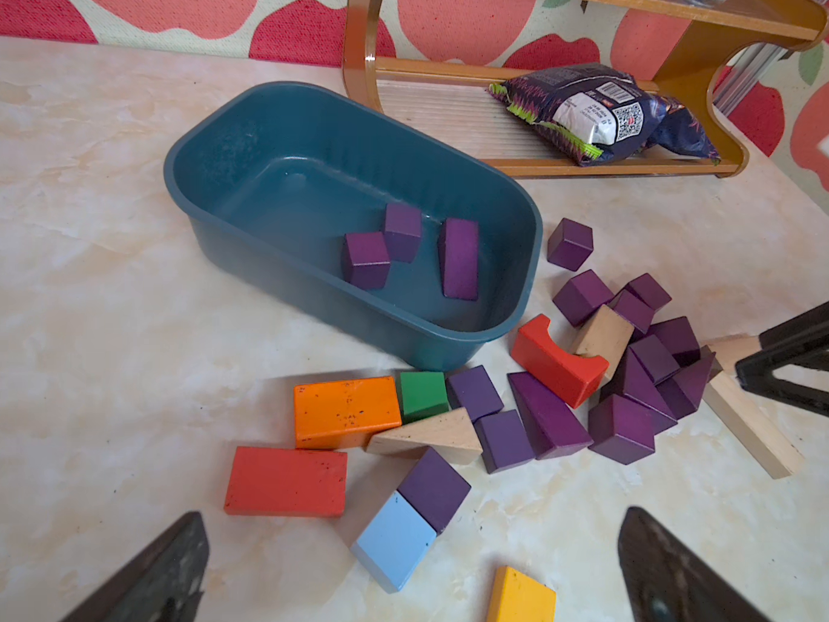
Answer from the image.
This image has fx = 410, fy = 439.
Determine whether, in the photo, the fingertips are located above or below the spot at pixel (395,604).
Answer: Above.
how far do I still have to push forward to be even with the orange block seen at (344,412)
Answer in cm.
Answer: About 11.3 centimeters.
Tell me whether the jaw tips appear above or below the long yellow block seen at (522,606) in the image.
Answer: Above.
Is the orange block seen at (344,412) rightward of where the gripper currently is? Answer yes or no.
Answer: No.
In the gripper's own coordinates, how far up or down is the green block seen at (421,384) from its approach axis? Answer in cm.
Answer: Down 7.8 centimeters.
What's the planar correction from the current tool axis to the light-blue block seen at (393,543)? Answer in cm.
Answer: Left 0.7 centimeters and down 10.0 centimeters.
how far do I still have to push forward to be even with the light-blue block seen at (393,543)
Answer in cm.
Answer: About 6.3 centimeters.
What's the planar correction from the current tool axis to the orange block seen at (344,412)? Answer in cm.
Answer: Left 3.6 centimeters and down 6.8 centimeters.
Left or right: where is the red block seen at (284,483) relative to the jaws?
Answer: Left.
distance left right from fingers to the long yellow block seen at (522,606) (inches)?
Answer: Right 2.3 inches.
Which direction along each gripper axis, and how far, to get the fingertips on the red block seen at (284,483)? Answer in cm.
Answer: Left 6.5 centimeters, down 8.9 centimeters and forward 8.7 centimeters.
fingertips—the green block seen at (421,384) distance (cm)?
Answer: About 16.9 centimeters.
